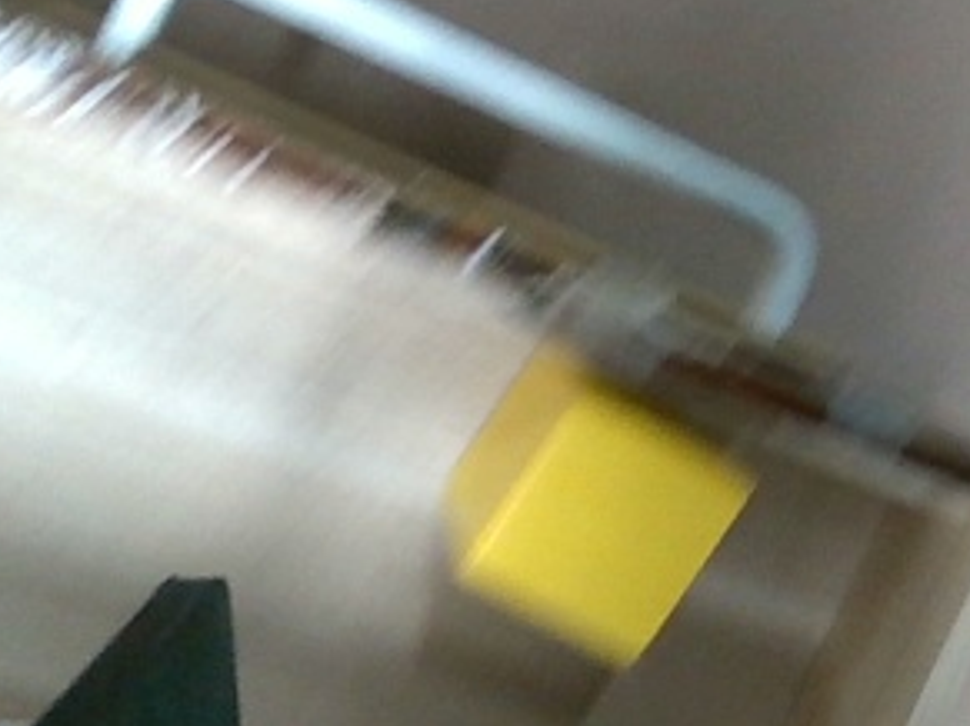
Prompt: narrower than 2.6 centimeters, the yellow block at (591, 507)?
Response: Nope.

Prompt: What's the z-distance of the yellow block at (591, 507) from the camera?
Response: 29.7 centimeters.

